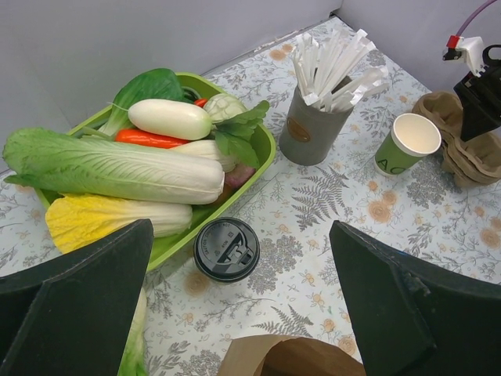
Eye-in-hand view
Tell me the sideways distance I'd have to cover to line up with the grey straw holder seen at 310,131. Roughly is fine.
right 4 inches
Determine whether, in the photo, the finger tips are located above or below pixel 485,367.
above
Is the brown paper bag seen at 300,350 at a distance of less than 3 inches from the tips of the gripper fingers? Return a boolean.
false
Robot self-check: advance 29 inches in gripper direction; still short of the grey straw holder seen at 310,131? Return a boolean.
false
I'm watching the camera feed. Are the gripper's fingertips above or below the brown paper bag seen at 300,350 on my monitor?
above
